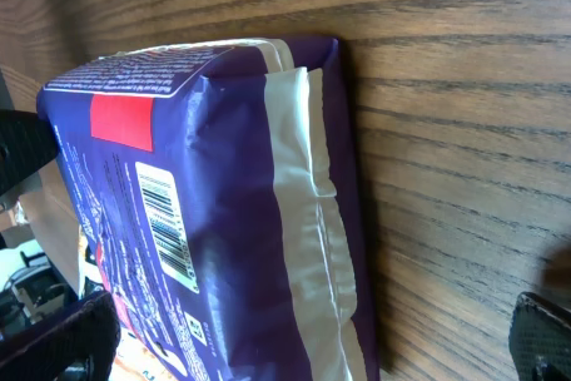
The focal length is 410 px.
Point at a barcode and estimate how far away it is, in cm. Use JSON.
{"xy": [155, 179], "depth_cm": 9.9}
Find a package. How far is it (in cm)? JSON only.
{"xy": [203, 130], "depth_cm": 8.5}
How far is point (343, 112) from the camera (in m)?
0.11
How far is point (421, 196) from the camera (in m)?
0.11
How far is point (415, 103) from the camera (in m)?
0.10
